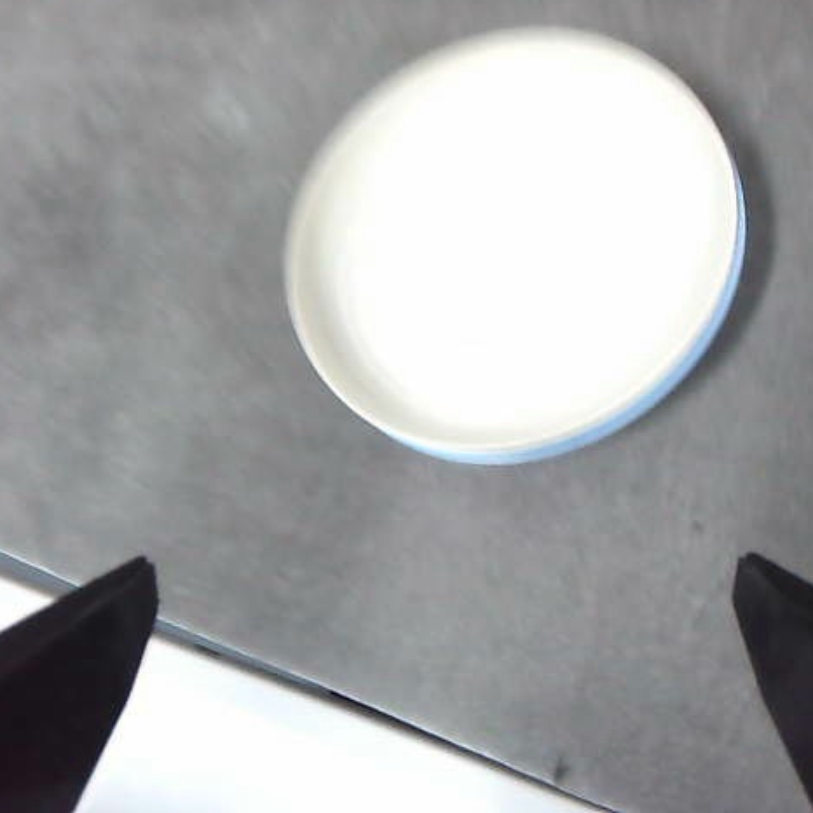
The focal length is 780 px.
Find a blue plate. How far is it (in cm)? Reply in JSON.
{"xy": [723, 300], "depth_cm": 31.1}
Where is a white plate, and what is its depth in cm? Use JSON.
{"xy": [510, 238], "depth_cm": 37.6}
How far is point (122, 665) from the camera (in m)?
0.11
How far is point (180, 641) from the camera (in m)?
0.38
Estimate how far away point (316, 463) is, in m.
0.38
